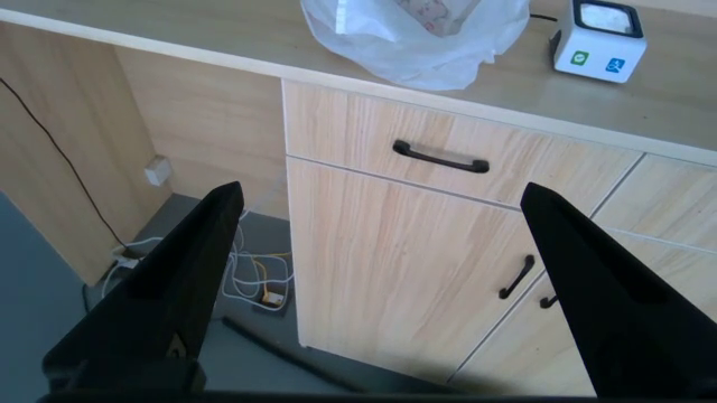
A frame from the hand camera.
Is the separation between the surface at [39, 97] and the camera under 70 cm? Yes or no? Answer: no
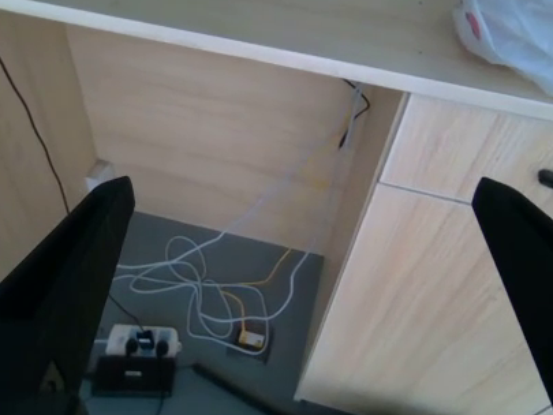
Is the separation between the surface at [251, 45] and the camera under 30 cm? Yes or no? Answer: no
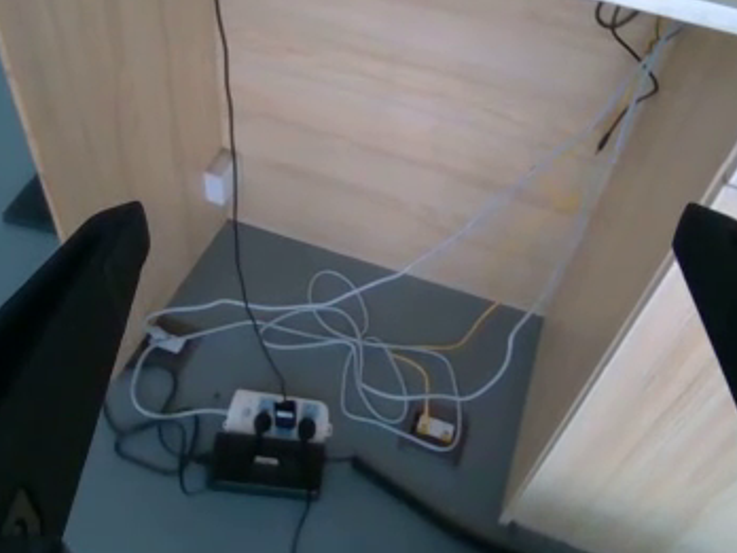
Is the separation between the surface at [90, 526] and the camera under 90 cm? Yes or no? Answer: no
